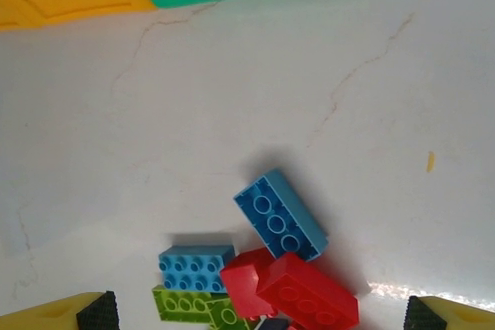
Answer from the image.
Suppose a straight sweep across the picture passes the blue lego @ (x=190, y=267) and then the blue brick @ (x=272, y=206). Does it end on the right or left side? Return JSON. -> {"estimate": "right"}
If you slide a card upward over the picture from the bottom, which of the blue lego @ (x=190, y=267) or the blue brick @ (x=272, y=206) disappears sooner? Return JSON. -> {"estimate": "the blue lego"}
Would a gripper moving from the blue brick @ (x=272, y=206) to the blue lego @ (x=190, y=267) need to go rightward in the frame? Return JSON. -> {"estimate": "no"}
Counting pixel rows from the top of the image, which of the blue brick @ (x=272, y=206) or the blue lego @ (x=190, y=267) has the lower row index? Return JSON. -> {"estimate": "the blue brick"}
